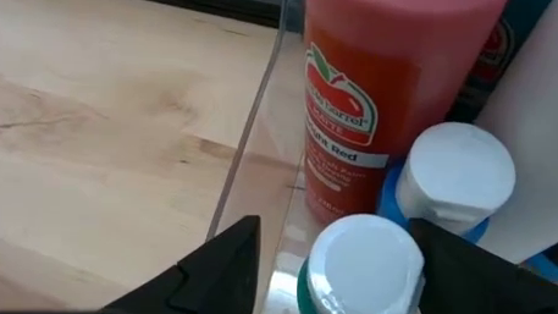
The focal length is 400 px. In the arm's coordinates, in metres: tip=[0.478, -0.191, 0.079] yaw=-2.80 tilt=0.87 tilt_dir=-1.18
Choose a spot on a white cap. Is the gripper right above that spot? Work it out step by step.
White cap: at (359, 280)
Going straight down, the gripper lands at: (336, 233)
Offset right in the picture ≈ 0.004 m
Offset up in the picture ≈ -0.016 m
Picture right, in the arm's axes = (cos(yaw), sin(yaw)) = (cos(-2.80), sin(-2.80)) = (-0.942, -0.335)
Picture up, in the arm's axes = (-sin(yaw), cos(yaw)) = (0.335, -0.942)
Move = offset right * picture right + offset up * picture up = 0.004 * (-0.942, -0.335) + (-0.016) * (0.335, -0.942) = (-0.009, 0.014) m
New position = tip + move = (0.478, -0.191) + (-0.009, 0.014) = (0.469, -0.177) m
Distance to move = sqrt((-0.009)^2 + 0.014^2) = 0.017 m
Lined up (within 0.02 m)? 0.017 < 0.02, so yes
